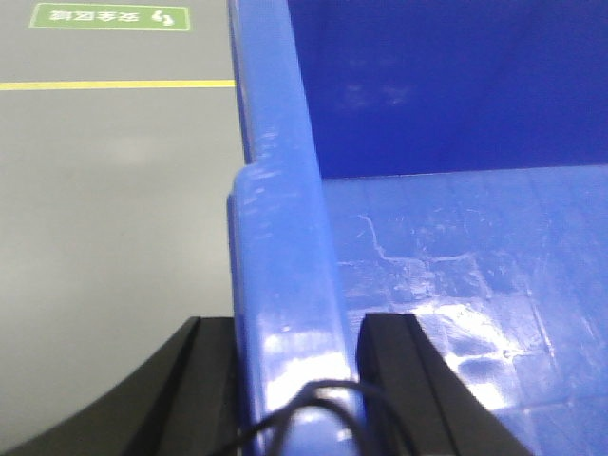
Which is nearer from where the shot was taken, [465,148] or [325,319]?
[325,319]

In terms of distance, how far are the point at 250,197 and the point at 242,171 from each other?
0.010 meters

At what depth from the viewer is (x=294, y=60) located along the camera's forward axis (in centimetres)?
11.5

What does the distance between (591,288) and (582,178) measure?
89 millimetres

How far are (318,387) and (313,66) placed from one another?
0.599ft

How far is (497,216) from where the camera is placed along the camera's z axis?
32.5cm

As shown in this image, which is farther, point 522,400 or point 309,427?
point 522,400

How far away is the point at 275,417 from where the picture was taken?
9.0 cm

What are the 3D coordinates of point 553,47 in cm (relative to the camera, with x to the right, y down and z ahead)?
(14.4, -8.8, 26.0)

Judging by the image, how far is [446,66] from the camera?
245mm

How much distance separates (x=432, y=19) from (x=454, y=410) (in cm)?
21.3

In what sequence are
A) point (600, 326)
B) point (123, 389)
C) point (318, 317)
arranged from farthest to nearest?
point (600, 326) → point (318, 317) → point (123, 389)

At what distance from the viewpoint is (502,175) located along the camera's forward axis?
340 mm

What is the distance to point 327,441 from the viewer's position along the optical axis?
88 mm

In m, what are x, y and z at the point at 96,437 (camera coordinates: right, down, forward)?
(-0.028, 0.033, 0.068)

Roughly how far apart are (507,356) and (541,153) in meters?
0.141

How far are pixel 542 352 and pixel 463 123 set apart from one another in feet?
0.483

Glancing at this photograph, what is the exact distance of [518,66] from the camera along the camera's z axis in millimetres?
262

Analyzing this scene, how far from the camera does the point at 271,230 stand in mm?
112

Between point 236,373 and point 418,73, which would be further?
point 418,73

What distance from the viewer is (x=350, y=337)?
0.335 ft

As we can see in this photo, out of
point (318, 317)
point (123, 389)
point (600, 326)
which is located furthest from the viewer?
point (600, 326)

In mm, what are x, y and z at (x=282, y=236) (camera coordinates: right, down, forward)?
(-2, 7, 113)
